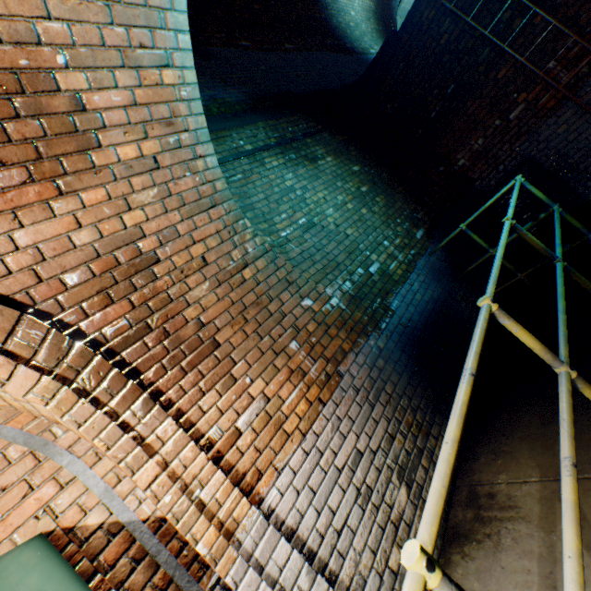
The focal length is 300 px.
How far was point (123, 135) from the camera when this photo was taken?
182 centimetres

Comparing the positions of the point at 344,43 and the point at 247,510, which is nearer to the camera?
the point at 247,510

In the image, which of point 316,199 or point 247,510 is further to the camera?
point 316,199

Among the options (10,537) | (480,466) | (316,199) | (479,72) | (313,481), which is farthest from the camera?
(479,72)

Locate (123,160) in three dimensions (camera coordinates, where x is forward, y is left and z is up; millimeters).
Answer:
(1849, 1077, 846)

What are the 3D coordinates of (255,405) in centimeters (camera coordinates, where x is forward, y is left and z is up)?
(216, 29, -81)

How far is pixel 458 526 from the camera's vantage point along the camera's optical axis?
2.21m

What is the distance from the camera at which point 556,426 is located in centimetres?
217

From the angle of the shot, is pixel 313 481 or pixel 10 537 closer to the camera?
pixel 10 537

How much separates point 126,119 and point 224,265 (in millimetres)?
1131

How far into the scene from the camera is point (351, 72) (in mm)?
7891

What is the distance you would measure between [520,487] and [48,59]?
3775mm

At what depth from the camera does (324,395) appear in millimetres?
2449

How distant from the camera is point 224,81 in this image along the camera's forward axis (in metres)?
4.77

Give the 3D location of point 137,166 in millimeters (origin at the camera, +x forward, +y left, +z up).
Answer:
(1919, 1028, 837)

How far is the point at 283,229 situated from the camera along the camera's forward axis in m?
3.39

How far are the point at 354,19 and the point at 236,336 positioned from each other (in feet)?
42.3

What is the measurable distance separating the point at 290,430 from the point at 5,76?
2.52 m

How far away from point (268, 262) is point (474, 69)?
4.80 m

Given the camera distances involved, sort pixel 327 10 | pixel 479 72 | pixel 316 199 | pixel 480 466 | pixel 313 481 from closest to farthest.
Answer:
pixel 313 481
pixel 480 466
pixel 316 199
pixel 479 72
pixel 327 10

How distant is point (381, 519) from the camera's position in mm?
2125

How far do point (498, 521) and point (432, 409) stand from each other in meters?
0.96

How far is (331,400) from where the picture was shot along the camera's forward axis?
2455 mm
